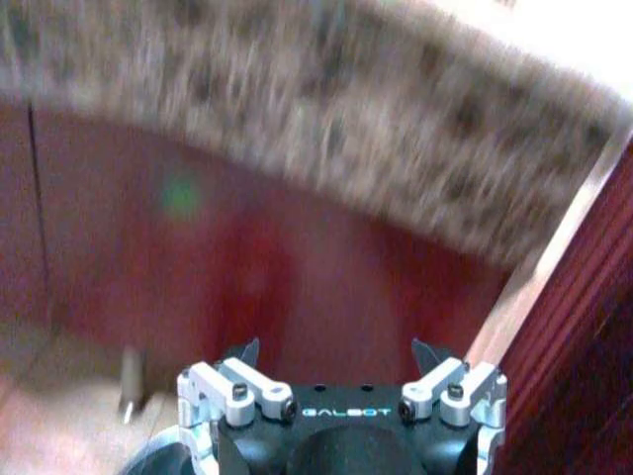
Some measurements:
Depth to the spot at [545, 55], please.
Options: 557 mm | 336 mm
336 mm
